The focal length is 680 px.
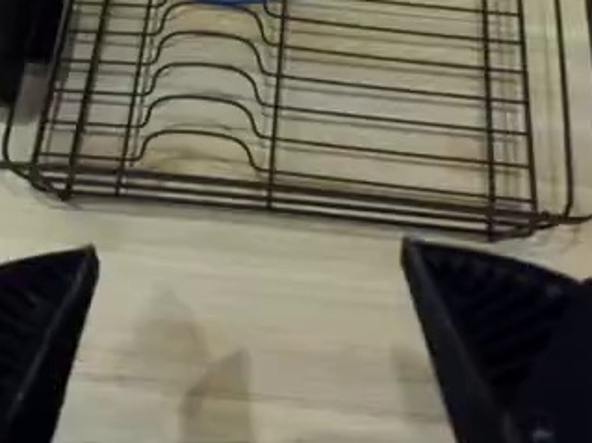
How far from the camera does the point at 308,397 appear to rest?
0.462 meters

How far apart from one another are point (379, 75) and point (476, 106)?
0.261 feet

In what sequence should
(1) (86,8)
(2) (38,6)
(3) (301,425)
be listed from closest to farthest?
(3) (301,425), (2) (38,6), (1) (86,8)

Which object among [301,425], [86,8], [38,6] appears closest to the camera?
[301,425]

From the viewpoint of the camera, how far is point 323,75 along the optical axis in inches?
21.46

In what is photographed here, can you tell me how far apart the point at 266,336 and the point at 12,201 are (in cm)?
21.1

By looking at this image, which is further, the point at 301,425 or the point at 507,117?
the point at 507,117

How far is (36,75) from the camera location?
1.707ft

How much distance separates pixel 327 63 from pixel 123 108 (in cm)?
16.8

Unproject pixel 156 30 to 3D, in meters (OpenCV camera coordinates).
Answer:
(-0.114, -0.157, 0.544)

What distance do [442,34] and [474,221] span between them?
16.4cm

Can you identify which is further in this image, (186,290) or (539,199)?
(539,199)

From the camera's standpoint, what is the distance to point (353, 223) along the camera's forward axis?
0.506m

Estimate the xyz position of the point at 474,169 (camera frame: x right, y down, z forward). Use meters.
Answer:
(0.135, -0.040, 0.529)

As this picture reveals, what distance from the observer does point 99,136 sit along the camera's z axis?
508 mm

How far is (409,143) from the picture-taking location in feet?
1.743

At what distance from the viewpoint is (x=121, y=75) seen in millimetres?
527

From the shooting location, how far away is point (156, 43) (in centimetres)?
54.1

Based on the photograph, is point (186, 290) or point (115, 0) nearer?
point (186, 290)

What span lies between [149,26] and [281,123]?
138mm

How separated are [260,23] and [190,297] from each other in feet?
0.779

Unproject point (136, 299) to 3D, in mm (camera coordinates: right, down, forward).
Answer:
(-112, 55, 471)

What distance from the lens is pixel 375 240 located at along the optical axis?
503 mm
